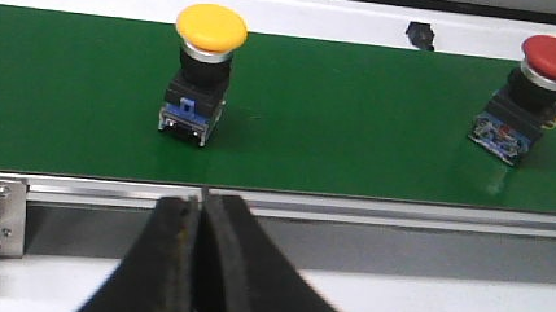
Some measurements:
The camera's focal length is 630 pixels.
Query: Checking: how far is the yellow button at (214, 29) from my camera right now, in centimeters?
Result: 32.8cm.
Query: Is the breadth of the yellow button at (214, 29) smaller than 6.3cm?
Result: Yes.
